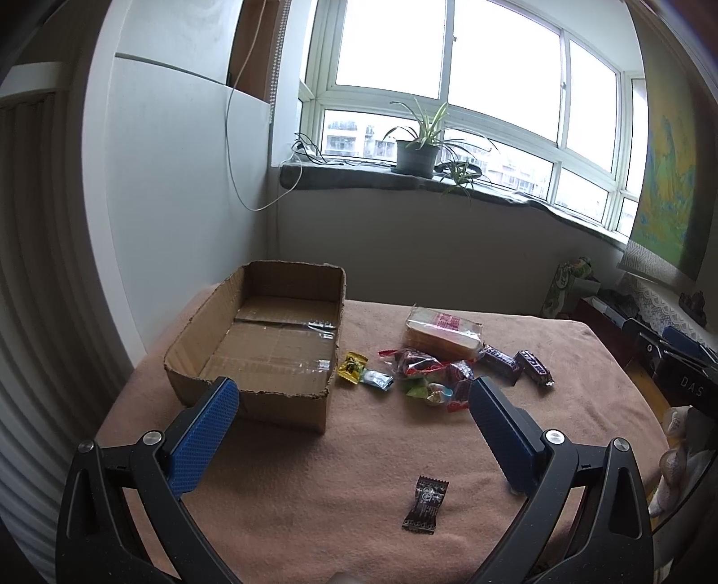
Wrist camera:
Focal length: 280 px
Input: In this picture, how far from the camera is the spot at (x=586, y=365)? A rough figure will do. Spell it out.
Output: Thirty-six centimetres.
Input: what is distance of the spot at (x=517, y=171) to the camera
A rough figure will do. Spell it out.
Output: One hundred forty-three centimetres.
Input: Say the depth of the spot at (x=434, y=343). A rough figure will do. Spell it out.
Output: Thirty-six centimetres.
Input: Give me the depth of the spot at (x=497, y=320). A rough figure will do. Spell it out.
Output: Forty-seven centimetres.
